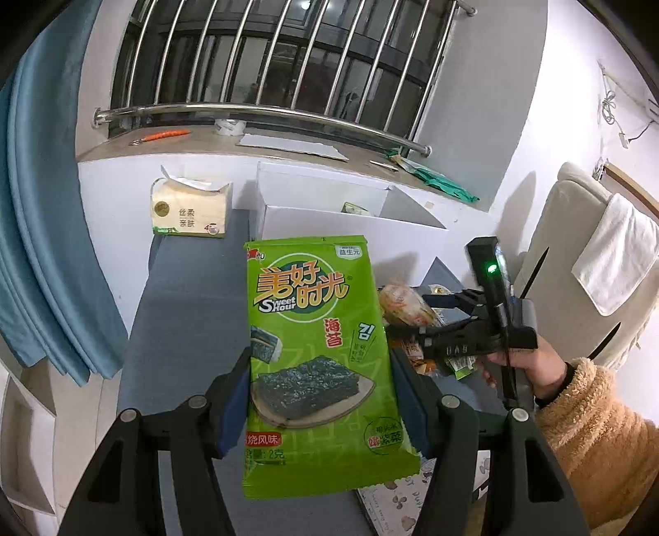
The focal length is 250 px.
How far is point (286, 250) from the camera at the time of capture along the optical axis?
136mm

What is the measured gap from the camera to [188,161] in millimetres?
398

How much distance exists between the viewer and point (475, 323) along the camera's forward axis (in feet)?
0.708

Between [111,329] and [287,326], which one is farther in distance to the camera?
[111,329]

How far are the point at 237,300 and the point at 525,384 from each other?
0.360 m

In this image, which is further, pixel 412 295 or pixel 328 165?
pixel 328 165

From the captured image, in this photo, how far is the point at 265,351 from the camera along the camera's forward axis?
0.107 meters

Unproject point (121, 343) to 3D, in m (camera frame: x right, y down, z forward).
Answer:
(-0.622, 0.176, 0.574)

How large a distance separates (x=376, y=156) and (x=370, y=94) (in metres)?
0.277

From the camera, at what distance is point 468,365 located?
0.286 metres

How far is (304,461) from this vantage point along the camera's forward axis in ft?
0.273

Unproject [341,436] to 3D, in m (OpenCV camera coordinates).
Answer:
(0.007, 0.061, 0.089)

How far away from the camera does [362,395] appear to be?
9.9 cm

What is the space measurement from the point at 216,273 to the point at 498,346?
1.144ft

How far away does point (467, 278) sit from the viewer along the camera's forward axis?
911mm

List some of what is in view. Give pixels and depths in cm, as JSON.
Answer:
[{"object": "grey table", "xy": [185, 313], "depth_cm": 26.2}, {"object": "green seaweed packet", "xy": [317, 363], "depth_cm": 10.6}, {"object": "white box", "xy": [350, 225], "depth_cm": 29.7}]

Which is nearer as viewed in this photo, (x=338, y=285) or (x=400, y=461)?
(x=400, y=461)

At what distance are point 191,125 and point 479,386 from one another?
1.109m
